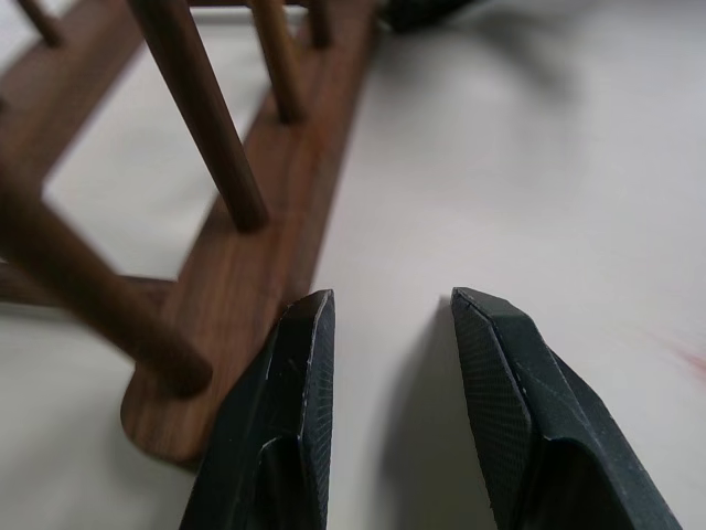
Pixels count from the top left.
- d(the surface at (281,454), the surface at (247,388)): 12 mm
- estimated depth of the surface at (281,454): 61 mm
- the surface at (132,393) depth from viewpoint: 83 mm
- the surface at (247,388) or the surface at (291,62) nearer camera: the surface at (247,388)
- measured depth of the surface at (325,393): 86 mm
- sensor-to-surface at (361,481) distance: 87 mm
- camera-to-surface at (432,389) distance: 96 mm
